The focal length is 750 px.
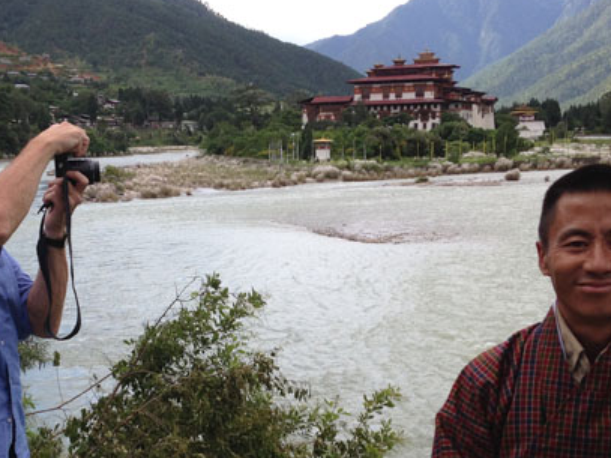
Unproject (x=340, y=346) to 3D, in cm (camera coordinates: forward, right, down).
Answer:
(780, 35, 121)

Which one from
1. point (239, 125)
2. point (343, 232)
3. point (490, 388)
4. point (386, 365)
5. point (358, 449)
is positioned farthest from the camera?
point (239, 125)

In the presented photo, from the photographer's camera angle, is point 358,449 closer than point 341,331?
Yes

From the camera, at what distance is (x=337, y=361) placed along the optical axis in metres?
7.28

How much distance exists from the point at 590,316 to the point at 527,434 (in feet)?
0.75

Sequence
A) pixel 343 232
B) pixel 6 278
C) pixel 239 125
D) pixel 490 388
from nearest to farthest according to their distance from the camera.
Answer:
1. pixel 490 388
2. pixel 6 278
3. pixel 343 232
4. pixel 239 125

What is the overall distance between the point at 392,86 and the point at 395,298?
50.3 metres

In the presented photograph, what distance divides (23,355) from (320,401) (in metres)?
2.52

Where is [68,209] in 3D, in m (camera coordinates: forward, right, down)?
(1.67, -0.53, -0.04)

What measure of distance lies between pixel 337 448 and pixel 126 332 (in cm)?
472

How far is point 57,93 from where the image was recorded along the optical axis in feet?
238

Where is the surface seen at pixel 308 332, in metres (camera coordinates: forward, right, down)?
(8.31, 0.03, 1.15)

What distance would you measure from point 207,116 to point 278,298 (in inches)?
2661

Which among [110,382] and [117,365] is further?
[110,382]

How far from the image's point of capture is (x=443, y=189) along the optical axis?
26654 millimetres

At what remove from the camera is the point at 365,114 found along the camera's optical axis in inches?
2162

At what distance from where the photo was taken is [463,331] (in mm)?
8341

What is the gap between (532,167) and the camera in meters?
36.4

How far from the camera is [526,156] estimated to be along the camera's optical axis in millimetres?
40183

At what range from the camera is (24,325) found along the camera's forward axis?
1728 mm

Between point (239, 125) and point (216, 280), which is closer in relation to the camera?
point (216, 280)

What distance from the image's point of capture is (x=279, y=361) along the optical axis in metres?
7.19

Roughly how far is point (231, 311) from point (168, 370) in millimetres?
447
